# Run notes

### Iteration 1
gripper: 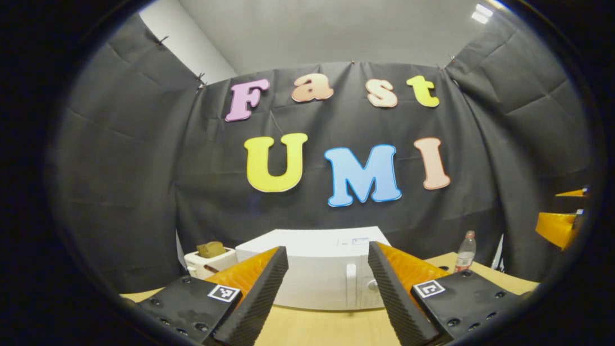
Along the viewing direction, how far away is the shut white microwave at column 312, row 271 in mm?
around 408mm


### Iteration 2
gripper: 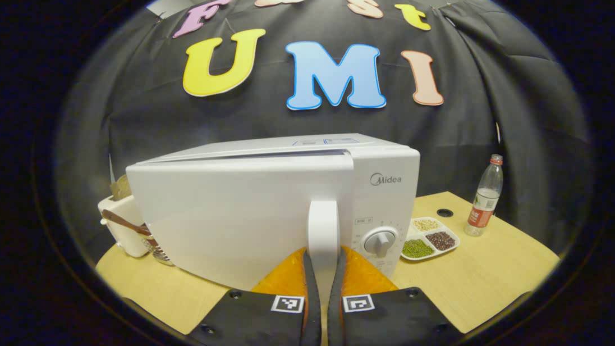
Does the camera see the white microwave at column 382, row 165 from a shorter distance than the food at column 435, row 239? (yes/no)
yes

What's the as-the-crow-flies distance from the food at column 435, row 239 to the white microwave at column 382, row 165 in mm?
around 338mm

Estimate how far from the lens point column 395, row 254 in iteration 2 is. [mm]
around 201mm


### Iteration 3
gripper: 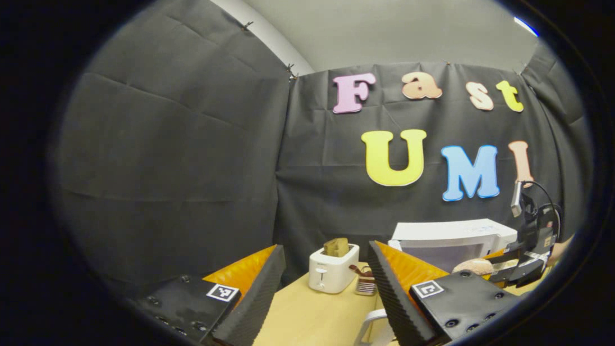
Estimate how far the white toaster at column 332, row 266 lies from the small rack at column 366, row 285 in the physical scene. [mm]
around 155mm

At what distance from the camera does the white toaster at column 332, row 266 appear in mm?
around 502mm


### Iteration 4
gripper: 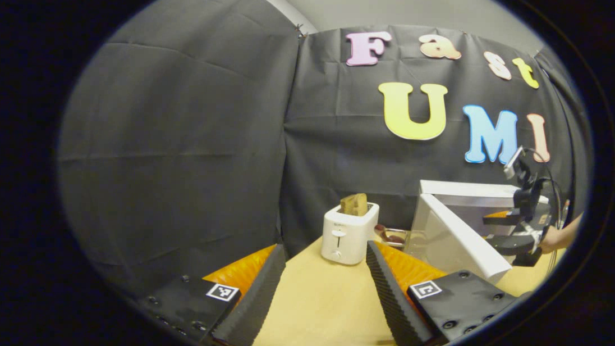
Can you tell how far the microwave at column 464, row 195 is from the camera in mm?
around 312mm

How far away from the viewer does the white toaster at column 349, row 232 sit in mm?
around 448mm

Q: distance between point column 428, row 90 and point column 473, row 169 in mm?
around 483mm


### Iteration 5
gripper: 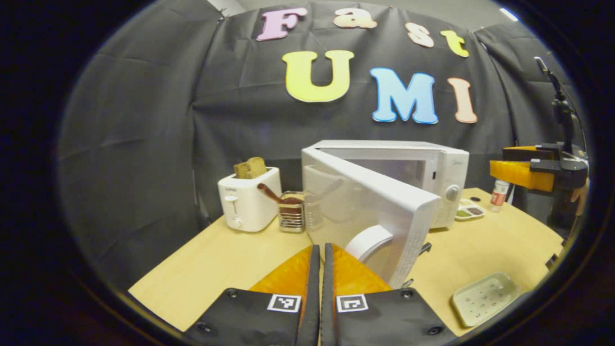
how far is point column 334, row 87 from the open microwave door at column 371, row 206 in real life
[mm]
around 742mm


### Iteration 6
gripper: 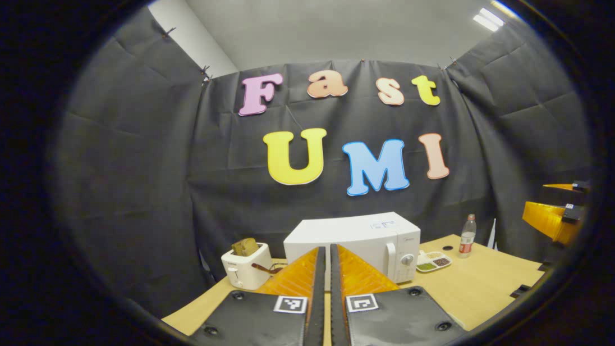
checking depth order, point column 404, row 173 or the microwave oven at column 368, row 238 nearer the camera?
the microwave oven at column 368, row 238

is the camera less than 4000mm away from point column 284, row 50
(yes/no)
yes

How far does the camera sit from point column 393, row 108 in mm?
around 961mm

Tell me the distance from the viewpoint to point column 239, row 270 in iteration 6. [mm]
around 524mm

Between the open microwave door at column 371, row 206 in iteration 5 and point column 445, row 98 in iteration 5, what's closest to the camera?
the open microwave door at column 371, row 206 in iteration 5

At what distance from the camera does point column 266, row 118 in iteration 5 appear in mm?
around 772mm

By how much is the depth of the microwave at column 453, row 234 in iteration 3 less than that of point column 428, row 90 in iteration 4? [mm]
244mm

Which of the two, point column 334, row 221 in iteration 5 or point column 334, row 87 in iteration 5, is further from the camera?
point column 334, row 87 in iteration 5

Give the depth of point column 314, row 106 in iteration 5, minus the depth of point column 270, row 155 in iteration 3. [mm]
-260mm

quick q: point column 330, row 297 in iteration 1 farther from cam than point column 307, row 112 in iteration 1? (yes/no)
no

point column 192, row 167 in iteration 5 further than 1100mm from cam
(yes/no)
no

